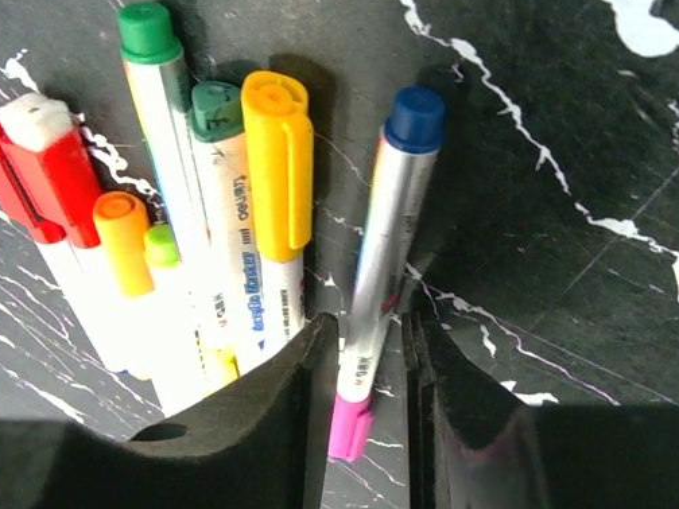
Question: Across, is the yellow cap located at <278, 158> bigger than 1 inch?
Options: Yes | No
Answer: No

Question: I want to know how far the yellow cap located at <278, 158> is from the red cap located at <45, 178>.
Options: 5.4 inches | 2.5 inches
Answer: 2.5 inches

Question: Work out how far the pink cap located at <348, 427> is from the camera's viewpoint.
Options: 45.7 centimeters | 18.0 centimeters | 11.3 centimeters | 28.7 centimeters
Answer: 18.0 centimeters

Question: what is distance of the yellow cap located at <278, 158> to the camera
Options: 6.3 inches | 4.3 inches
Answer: 4.3 inches

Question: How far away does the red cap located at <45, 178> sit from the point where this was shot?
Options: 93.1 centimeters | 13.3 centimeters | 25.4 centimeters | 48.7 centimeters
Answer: 13.3 centimeters

